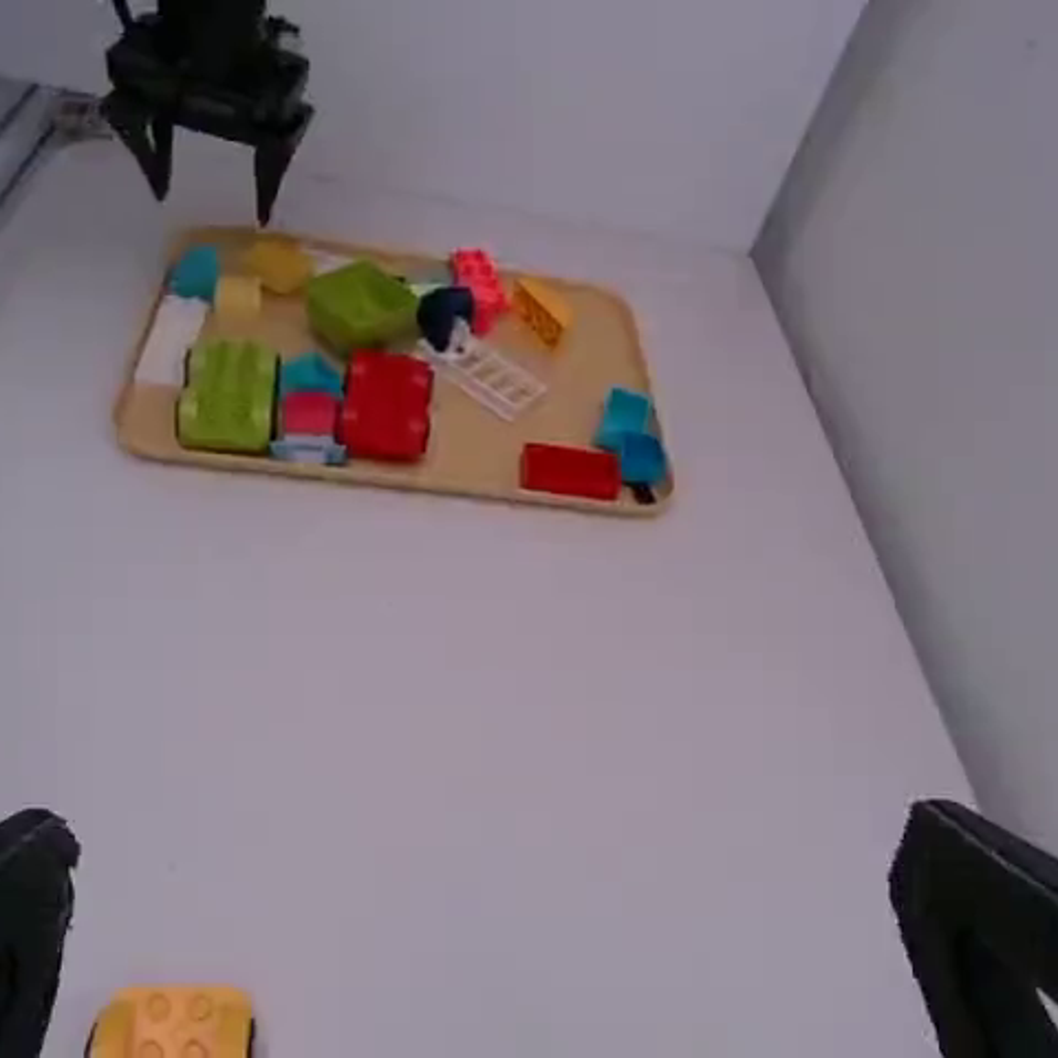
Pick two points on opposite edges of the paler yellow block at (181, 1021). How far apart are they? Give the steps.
Actual size ≈ 5.6 cm
Edges: (95, 1021), (250, 1021)
Apparent size = 250 - 95 = 155 px
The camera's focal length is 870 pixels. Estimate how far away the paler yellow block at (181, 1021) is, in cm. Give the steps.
Depth = focal length * actual size / apparent size = 870 * 5.6 / 155 = 31.4 cm
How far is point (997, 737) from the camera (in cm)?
52.0
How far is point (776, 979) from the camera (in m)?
0.41
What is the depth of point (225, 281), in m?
0.64
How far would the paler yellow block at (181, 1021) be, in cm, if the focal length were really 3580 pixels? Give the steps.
Depth = focal length * actual size / apparent size = 3580 * 5.6 / 155 = 129.3 cm
